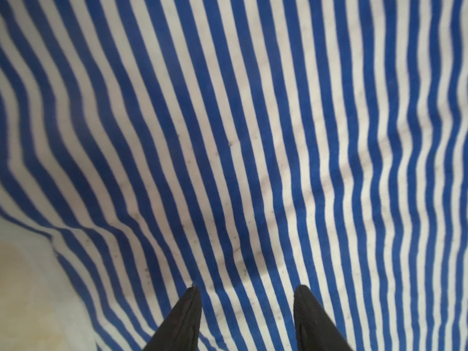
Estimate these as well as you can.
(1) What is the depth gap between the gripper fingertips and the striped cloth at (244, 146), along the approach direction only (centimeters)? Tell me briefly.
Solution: Approximately 2.8 centimetres.
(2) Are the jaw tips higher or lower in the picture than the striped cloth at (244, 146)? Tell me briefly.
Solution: In the picture, the jaw tips appear lower than the striped cloth at (244, 146).
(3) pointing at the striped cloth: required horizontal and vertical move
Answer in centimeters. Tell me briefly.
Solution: Adjust 0.2 centimetres to the right and 5.9 centimetres up.
